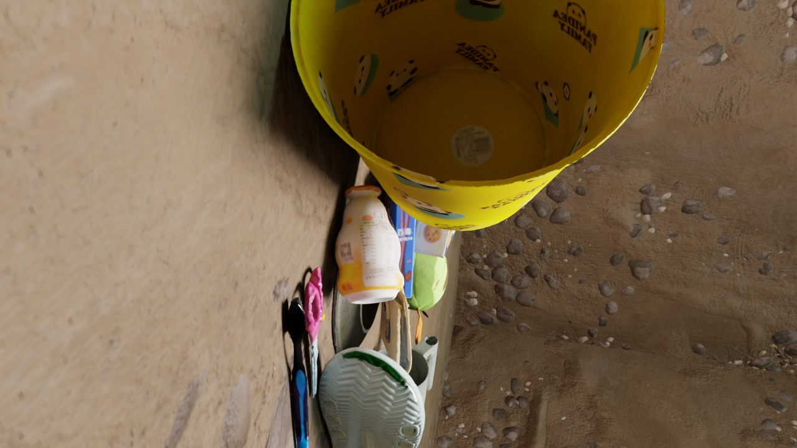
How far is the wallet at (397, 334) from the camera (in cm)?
63.5
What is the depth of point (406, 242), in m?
0.681
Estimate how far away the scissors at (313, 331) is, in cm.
48.5
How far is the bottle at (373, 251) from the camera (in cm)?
53.9
